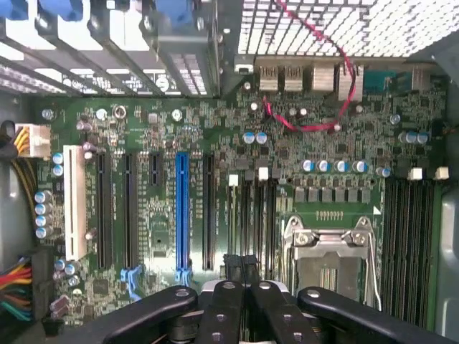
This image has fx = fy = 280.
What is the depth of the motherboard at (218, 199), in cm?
22.1
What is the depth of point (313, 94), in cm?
20.4
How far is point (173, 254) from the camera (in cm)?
22.4
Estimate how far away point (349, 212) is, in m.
0.224
